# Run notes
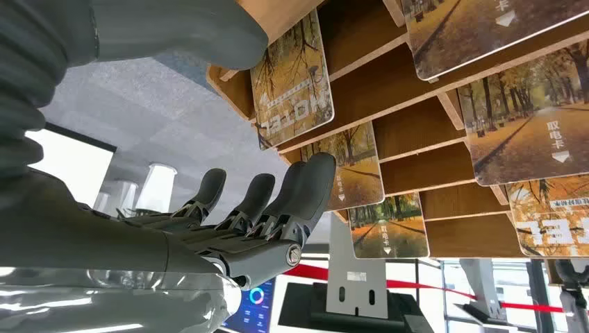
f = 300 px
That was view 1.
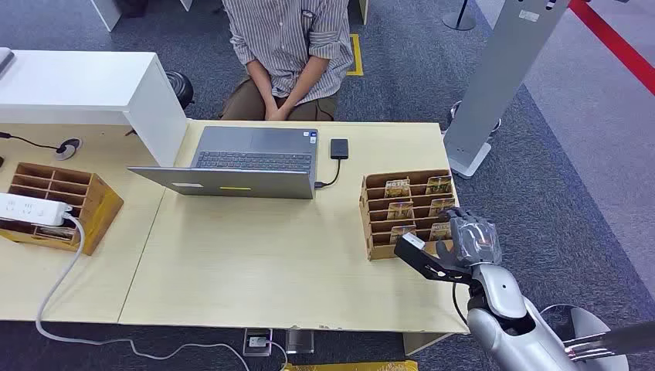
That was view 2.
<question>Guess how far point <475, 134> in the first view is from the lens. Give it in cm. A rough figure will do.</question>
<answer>11cm.</answer>
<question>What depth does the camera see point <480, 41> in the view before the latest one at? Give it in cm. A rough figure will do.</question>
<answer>8cm.</answer>
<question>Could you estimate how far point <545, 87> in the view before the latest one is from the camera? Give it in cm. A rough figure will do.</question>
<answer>9cm.</answer>
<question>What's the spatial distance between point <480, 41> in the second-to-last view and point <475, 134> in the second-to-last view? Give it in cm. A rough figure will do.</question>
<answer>4cm.</answer>
